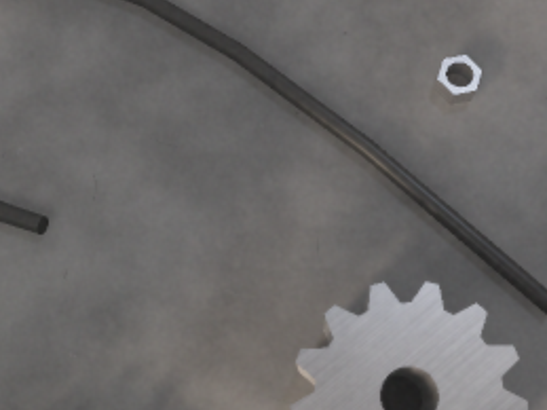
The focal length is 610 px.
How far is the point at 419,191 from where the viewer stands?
140 millimetres

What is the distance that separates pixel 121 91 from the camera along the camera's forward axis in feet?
0.524

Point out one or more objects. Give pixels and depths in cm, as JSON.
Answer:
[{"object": "nut", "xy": [457, 68], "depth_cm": 15.3}, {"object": "gear", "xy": [448, 389], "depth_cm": 10.9}]

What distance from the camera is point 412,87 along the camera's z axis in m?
0.155

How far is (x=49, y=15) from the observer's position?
0.169 meters

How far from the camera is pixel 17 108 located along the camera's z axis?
0.160 meters

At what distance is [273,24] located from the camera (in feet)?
0.537

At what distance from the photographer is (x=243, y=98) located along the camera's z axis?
15.7 cm

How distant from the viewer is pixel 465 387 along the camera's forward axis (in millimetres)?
109
